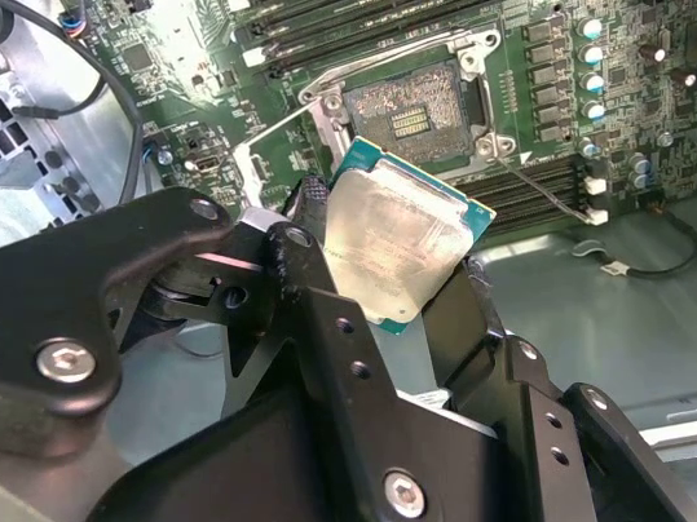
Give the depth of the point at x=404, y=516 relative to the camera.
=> The camera is 59 millimeters from the point at x=404, y=516.
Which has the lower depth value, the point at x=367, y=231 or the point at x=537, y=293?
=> The point at x=367, y=231 is closer to the camera.
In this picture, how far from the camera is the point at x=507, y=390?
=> The point at x=507, y=390 sits about 102 millimeters away.
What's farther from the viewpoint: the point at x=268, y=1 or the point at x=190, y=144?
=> The point at x=190, y=144 is further.
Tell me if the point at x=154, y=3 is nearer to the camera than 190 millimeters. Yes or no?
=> no
